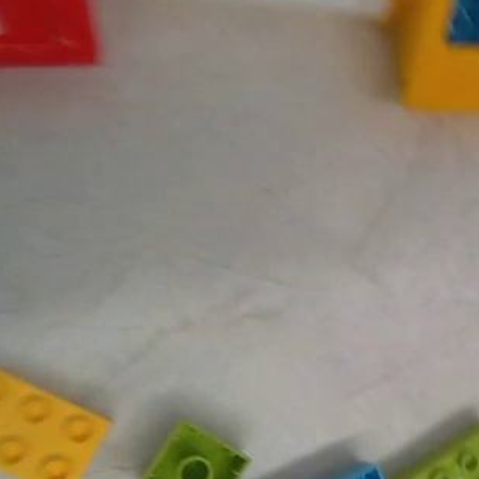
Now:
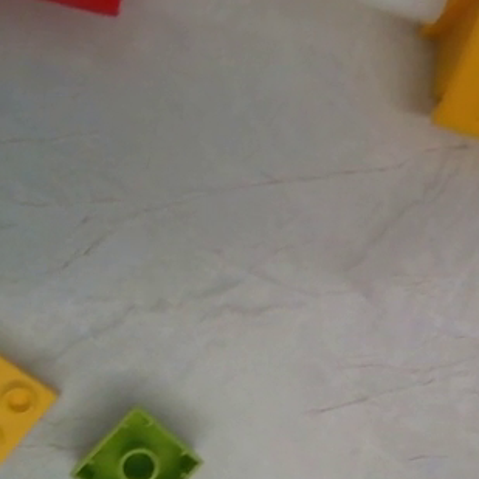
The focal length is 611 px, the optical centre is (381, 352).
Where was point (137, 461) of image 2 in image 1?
[192, 468]
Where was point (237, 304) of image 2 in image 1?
[255, 311]
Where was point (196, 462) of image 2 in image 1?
[245, 460]
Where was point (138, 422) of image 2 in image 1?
[187, 433]
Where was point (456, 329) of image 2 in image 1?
[463, 296]
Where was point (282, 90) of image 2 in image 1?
[259, 105]
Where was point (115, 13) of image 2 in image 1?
[95, 62]
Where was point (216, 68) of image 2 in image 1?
[195, 98]
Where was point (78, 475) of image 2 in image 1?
out of view
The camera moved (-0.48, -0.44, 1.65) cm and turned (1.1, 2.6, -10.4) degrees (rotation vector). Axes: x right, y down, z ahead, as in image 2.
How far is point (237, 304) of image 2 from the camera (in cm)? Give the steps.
Match in image 1: (255, 311)
Lens distortion: small
With the camera's turn undone = (255, 311) rotated by (-1.1, -2.6, 10.4) degrees = (235, 298)
Parallax in y = 298 - 304 = -6 px, too small to triangulate
Estimated depth ≈ 25.0 cm
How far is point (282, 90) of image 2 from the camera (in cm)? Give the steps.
Match in image 1: (259, 105)
Lens distortion: small
With the camera's turn undone = (259, 105) rotated by (-1.1, -2.6, 10.4) degrees = (277, 96)
Parallax in y = 96 - 90 = 6 px, too small to triangulate
Estimated depth ≈ 25.8 cm
